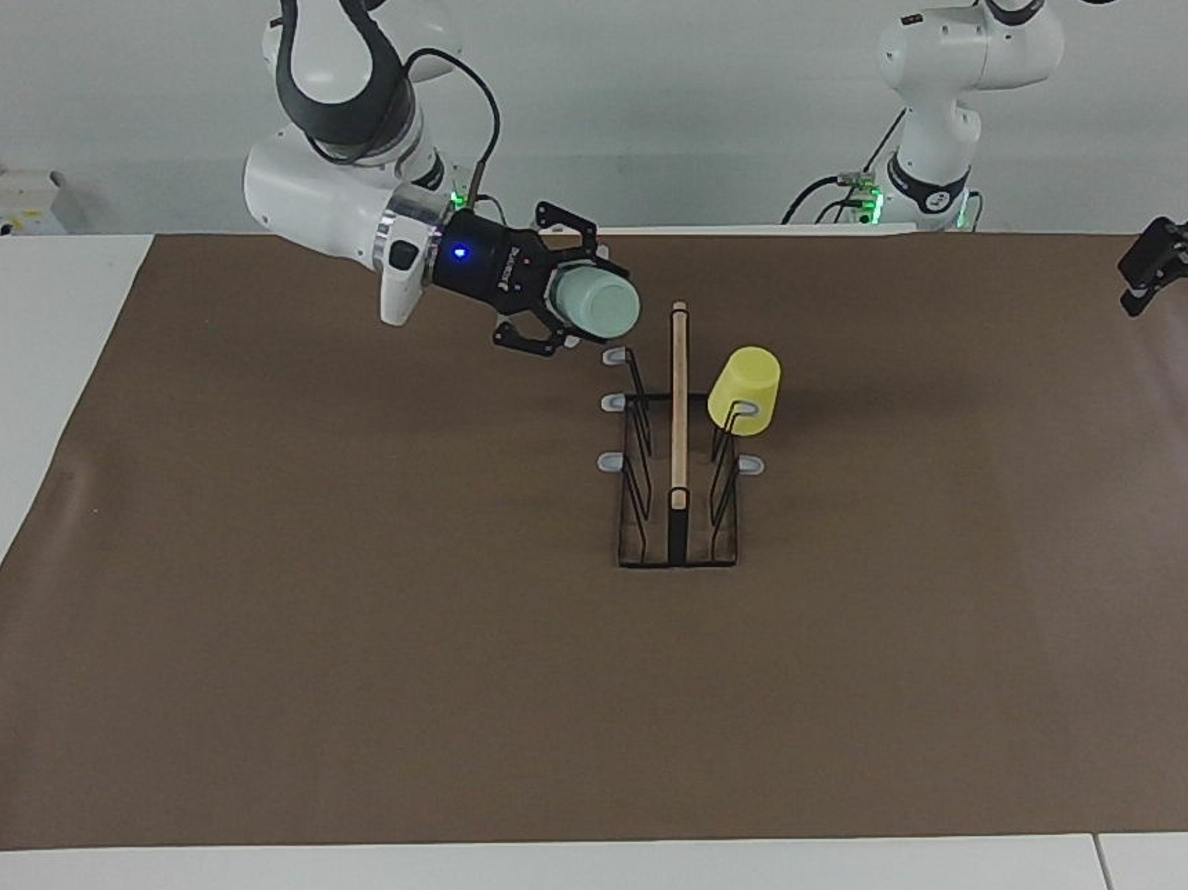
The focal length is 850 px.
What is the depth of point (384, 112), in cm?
68.1
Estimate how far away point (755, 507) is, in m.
0.99
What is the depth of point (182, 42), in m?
1.62
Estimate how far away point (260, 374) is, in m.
1.08
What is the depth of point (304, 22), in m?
0.66
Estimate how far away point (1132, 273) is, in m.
0.71
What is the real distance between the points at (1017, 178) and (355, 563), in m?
1.72
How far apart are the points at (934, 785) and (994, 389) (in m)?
0.50
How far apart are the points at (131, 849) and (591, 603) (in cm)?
47.1
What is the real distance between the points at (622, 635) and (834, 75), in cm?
131.5
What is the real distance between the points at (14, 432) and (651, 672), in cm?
82.7
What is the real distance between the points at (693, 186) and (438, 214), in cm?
127.8
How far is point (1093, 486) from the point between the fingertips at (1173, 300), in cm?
32.0
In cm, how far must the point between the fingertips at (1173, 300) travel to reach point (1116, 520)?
33.0
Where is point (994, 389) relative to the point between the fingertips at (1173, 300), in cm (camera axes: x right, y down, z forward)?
-3.8, 7.8, 32.6
